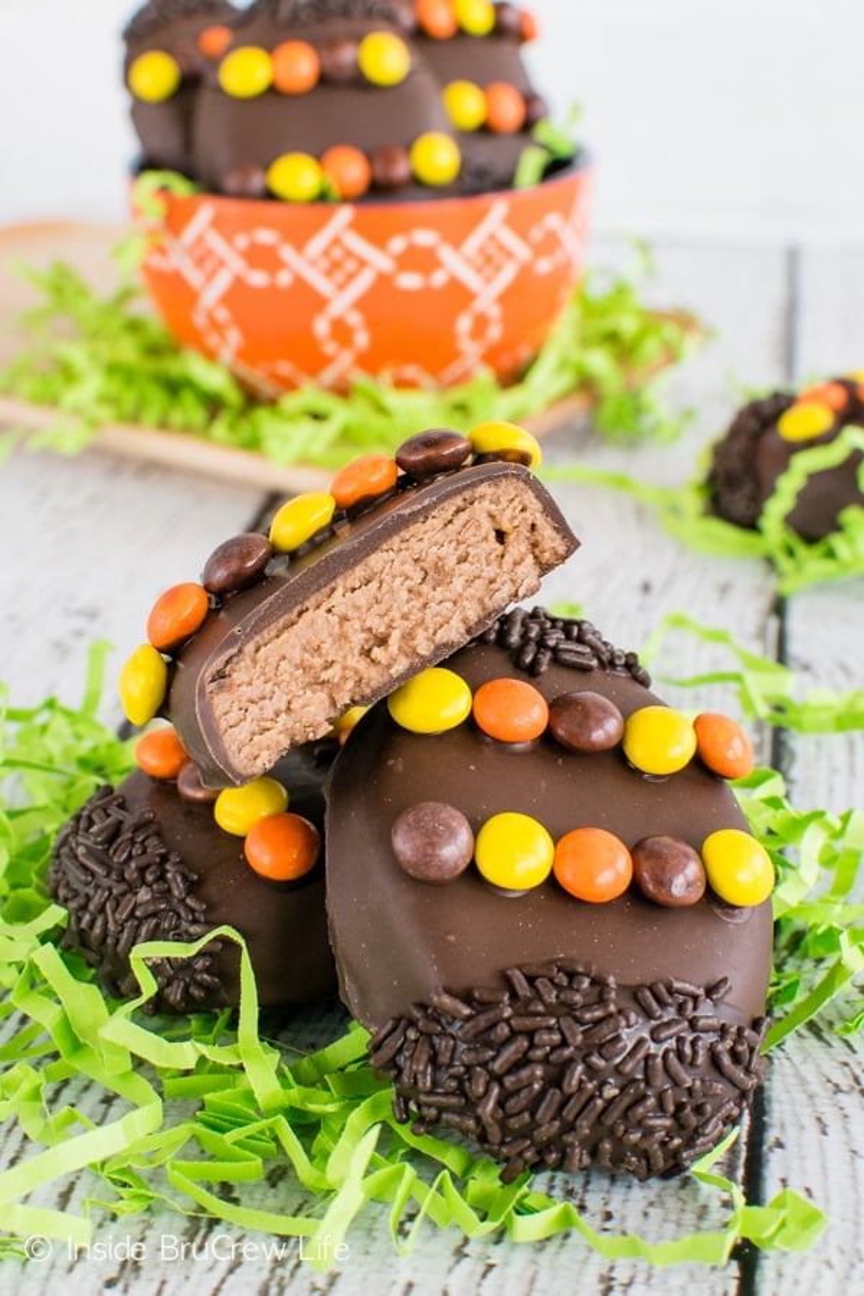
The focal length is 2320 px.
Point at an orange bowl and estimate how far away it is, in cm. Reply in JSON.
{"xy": [367, 282], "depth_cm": 47.2}
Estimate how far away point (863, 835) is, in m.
0.338
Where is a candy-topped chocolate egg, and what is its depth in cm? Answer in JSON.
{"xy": [552, 907], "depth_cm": 28.2}
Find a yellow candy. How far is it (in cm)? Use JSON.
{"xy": [143, 684], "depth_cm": 29.3}
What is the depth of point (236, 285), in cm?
47.6
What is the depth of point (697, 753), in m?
0.301
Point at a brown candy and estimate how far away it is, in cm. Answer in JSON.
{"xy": [432, 841], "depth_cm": 28.1}
